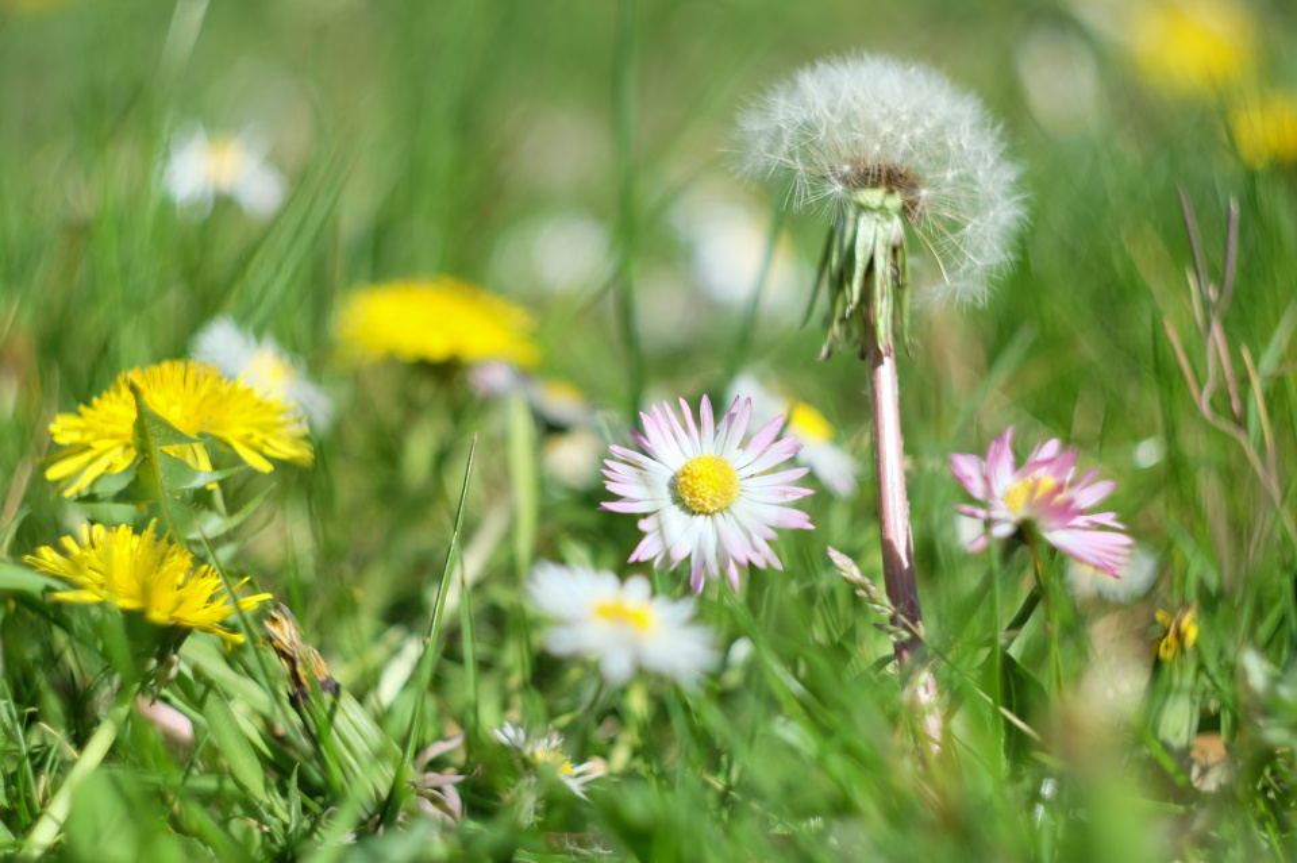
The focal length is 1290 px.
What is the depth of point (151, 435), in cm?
17.3
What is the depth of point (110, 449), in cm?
18.0
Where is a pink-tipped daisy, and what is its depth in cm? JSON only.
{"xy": [707, 490], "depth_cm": 16.6}
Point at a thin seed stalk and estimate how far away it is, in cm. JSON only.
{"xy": [893, 454], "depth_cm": 16.8}
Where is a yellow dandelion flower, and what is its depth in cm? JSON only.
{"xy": [183, 411], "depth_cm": 18.3}
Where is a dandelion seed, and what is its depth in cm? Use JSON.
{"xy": [891, 178], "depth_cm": 17.1}
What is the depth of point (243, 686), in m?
0.182
